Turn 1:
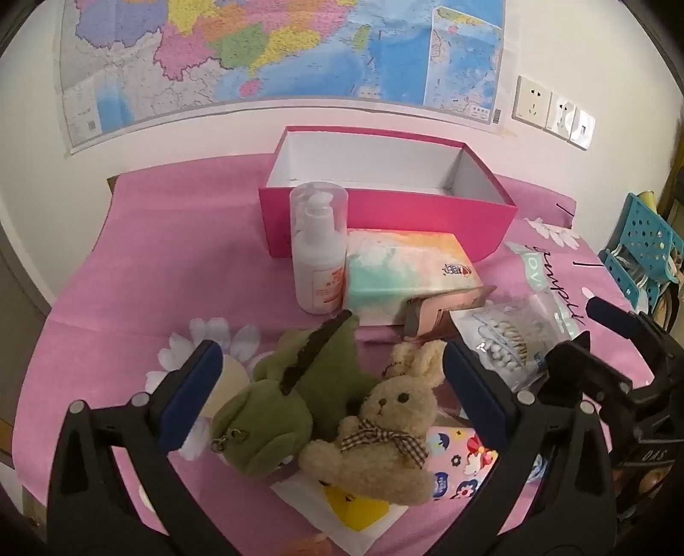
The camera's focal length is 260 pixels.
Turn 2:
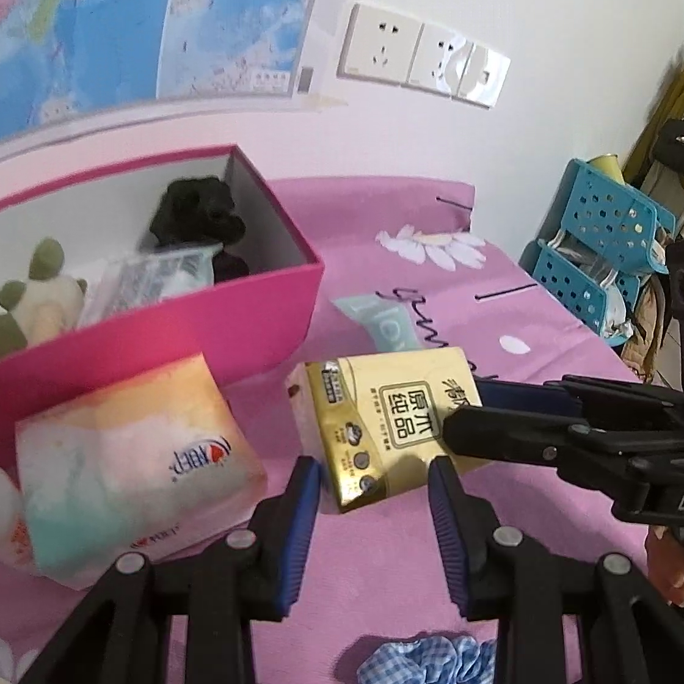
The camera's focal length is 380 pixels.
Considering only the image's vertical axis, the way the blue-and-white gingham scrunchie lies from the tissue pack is down.
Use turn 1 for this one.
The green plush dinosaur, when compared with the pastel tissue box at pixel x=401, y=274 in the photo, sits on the left.
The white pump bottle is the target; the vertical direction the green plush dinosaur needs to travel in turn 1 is up.
